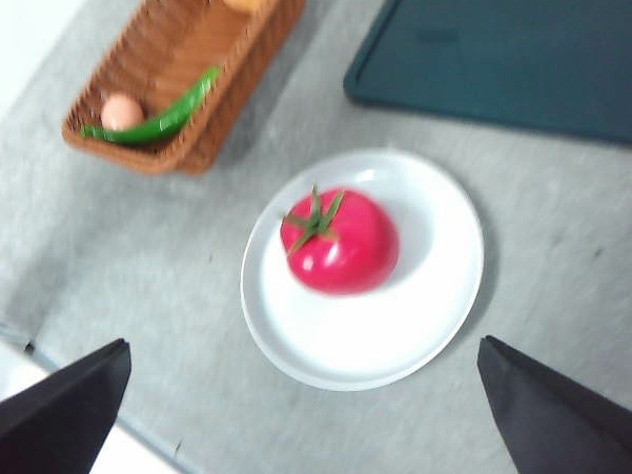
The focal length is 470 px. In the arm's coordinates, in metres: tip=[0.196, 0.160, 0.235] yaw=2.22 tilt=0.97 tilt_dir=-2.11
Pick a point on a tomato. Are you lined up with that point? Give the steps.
Tomato: pixel (339, 235)
Going straight down, the gripper lands at: (467, 439)
Error right in the image ≈ -0.049 m
Error up in the image ≈ 0.116 m
Image right, in the arm's axes = (cos(yaw), sin(yaw)) = (cos(2.22), sin(2.22)) = (-0.605, 0.797)
Image up, in the arm's axes = (-sin(yaw), cos(yaw)) = (-0.797, -0.605)
Move = error right · image right + error up · image up = -0.049 · (-0.605, 0.797) + 0.116 · (-0.797, -0.605) = (-0.063, -0.109) m
Target = tip + move = (0.196, 0.160) + (-0.063, -0.109) = (0.133, 0.051) m
Length of the move = √((-0.063)² + (-0.109)²) = 0.126 m
Lined up (within 0.02 m)? 0.126 ≥ 0.02, so no
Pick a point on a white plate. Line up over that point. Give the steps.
White plate: pixel (362, 341)
Going straight down, the gripper lands at: (467, 439)
Error right in the image ≈ -0.060 m
Error up in the image ≈ 0.065 m
Image right, in the arm's axes = (cos(yaw), sin(yaw)) = (cos(2.22), sin(2.22)) = (-0.605, 0.797)
Image up, in the arm's axes = (-sin(yaw), cos(yaw)) = (-0.797, -0.605)
Move = error right · image right + error up · image up = -0.060 · (-0.605, 0.797) + 0.065 · (-0.797, -0.605) = (-0.016, -0.087) m
Target = tip + move = (0.196, 0.160) + (-0.016, -0.087) = (0.180, 0.073) m
Length of the move = √((-0.016)² + (-0.087)²) = 0.088 m
Already lined up (within 0.02 m)? 0.088 ≥ 0.02, so no
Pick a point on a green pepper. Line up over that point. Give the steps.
Green pepper: pixel (163, 125)
Going straight down, the gripper lands at: (467, 439)
Error right in the image ≈ -0.244 m
Error up in the image ≈ 0.300 m
Image right, in the arm's axes = (cos(yaw), sin(yaw)) = (cos(2.22), sin(2.22)) = (-0.605, 0.797)
Image up, in the arm's axes = (-sin(yaw), cos(yaw)) = (-0.797, -0.605)
Move = error right · image right + error up · image up = -0.244 · (-0.605, 0.797) + 0.300 · (-0.797, -0.605) = (-0.091, -0.376) m
Target = tip + move = (0.196, 0.160) + (-0.091, -0.376) = (0.105, -0.216) m
Length of the move = √((-0.091)² + (-0.376)²) = 0.387 m
Already lined up (within 0.02 m)? 0.387 ≥ 0.02, so no
